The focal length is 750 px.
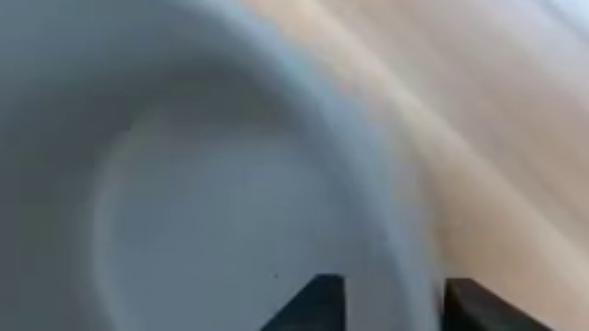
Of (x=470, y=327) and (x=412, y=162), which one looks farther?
(x=412, y=162)

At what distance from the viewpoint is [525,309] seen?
17.0cm

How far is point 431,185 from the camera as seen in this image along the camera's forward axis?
0.172 m

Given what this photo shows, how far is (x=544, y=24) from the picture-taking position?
164mm

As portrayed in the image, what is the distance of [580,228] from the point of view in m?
0.166

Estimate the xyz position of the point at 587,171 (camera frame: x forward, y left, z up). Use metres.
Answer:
(0.164, -0.066, -0.001)

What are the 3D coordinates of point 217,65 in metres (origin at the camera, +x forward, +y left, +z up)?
(0.158, 0.016, 0.021)

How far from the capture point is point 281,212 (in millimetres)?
167

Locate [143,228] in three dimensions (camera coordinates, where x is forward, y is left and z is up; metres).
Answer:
(0.176, 0.035, -0.015)

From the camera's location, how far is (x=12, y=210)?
0.160 meters

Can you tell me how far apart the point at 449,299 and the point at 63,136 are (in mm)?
95

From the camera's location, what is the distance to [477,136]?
0.169m

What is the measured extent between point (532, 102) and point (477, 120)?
0.013 metres

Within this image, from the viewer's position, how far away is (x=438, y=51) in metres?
0.170

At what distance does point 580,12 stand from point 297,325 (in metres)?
0.112

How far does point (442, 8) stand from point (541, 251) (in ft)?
0.197

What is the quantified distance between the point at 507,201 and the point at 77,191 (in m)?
0.098

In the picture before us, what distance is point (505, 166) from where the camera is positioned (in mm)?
168

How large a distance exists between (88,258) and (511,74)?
10.7 cm

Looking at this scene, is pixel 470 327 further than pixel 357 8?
No
